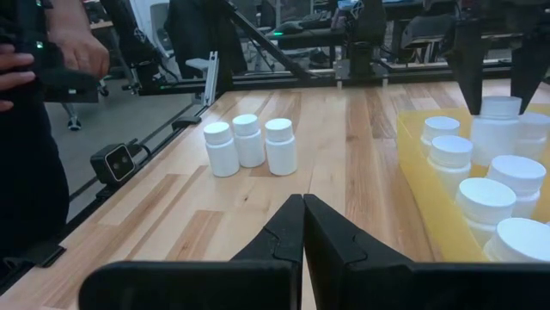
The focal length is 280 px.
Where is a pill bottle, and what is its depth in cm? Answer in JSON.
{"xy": [249, 140], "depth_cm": 39.1}
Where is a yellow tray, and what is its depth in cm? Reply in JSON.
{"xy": [442, 214], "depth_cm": 23.4}
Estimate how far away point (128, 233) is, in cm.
31.8
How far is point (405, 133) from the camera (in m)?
0.331
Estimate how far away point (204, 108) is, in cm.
66.7
